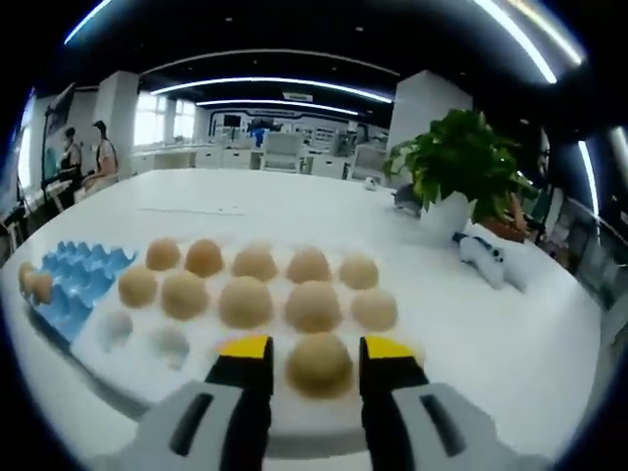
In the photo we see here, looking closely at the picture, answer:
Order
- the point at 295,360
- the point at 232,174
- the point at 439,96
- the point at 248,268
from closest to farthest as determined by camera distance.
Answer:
the point at 295,360 < the point at 248,268 < the point at 232,174 < the point at 439,96

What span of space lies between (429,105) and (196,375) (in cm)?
346.8

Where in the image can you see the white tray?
(324, 427)

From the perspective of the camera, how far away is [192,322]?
12.1 centimetres

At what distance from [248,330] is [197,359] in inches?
1.69

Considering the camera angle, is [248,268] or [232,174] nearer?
[248,268]

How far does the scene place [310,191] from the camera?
2.081ft

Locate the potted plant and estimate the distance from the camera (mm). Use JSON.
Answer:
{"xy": [456, 162], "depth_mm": 320}

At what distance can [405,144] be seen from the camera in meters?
0.496

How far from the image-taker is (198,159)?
85.77 inches

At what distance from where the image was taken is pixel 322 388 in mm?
95

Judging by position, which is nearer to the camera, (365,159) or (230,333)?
(230,333)

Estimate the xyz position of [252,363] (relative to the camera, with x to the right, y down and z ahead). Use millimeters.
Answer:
(-27, 51, 73)

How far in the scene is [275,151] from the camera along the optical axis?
2.230 meters

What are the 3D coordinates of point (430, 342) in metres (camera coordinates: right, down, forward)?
(0.114, 0.100, 0.166)

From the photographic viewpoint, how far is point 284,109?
5.511 meters

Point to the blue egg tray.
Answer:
(74, 285)

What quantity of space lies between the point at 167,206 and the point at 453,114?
685mm

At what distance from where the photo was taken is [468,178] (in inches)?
12.81

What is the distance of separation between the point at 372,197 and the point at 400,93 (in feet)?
11.341
